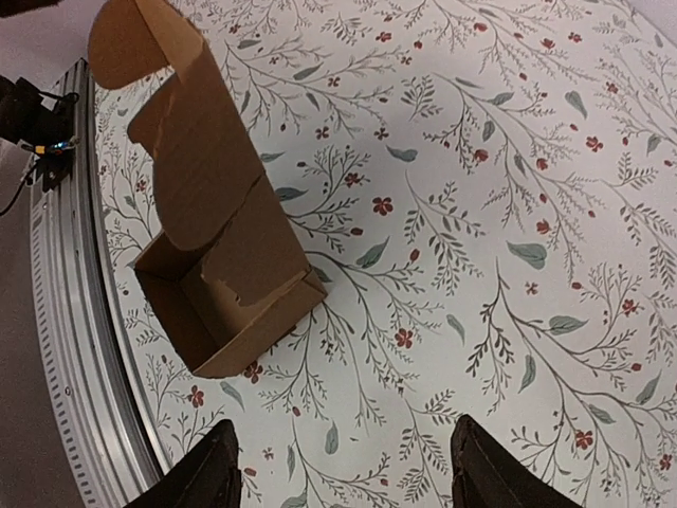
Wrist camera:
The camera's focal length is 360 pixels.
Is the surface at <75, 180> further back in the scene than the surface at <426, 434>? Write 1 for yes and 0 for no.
1

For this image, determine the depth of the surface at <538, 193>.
25.6 cm

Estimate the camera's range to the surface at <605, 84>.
26.2 cm

